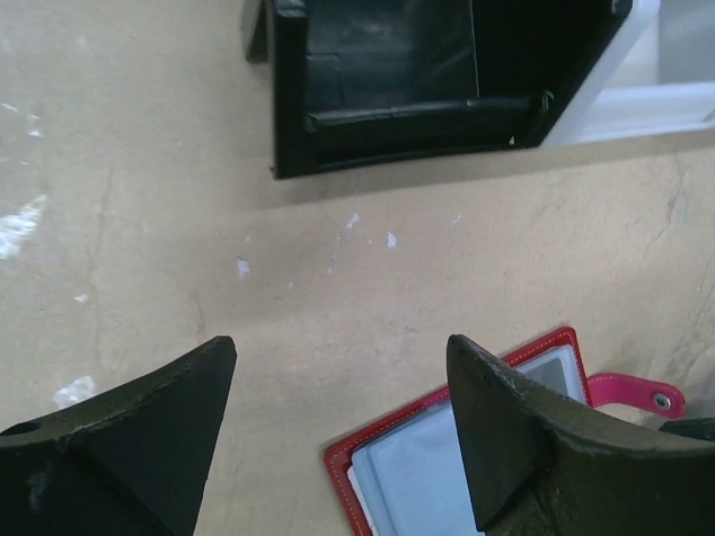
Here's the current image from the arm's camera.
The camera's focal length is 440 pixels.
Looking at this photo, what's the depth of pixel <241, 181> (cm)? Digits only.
18.9
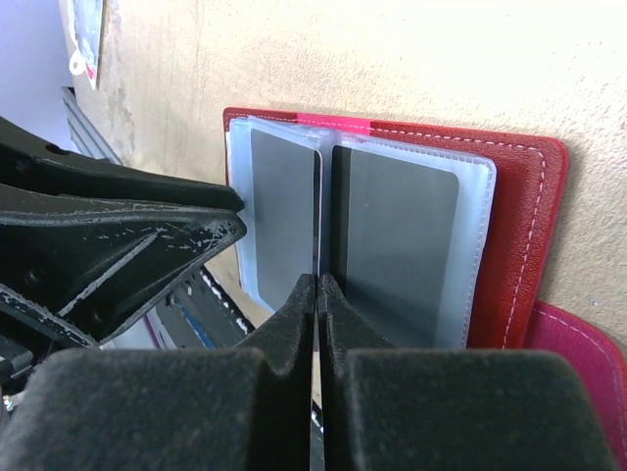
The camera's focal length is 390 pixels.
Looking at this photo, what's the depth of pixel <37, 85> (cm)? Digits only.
52.6
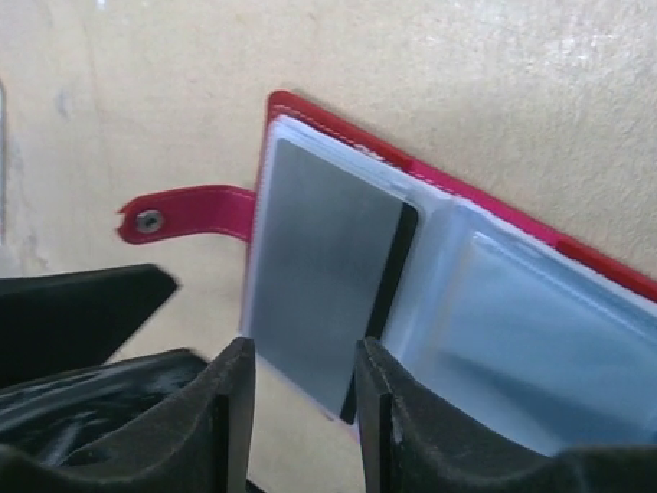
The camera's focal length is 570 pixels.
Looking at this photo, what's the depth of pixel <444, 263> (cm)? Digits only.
14.6
